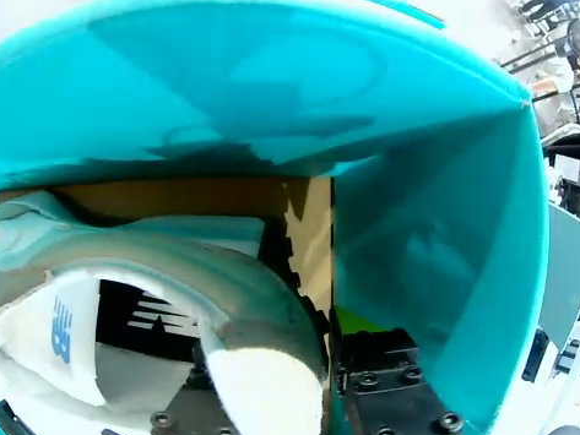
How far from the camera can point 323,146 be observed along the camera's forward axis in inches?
3.87

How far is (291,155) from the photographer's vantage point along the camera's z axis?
0.361 ft

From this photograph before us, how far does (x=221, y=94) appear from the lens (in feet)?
0.184

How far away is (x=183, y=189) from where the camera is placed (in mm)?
152

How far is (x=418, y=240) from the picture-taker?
8.7cm

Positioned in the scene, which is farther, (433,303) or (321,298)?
(321,298)

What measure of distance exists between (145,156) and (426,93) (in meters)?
0.108

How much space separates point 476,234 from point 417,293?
37mm

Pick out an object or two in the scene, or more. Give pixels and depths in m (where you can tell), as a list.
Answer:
- shoe (142, 266)
- box wall (424, 217): 0.083 m

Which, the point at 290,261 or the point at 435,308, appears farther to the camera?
the point at 290,261

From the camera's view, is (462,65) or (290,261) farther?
(290,261)

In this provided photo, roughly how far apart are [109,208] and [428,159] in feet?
0.596

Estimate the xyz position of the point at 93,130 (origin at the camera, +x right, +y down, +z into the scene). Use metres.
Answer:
(-0.068, -0.029, 0.066)

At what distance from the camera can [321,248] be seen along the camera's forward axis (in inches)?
6.72

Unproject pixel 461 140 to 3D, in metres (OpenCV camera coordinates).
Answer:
(0.051, -0.023, 0.062)

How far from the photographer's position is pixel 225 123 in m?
0.073

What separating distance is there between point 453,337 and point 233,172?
0.429 ft

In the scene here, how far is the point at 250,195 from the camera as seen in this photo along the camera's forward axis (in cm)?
16.0
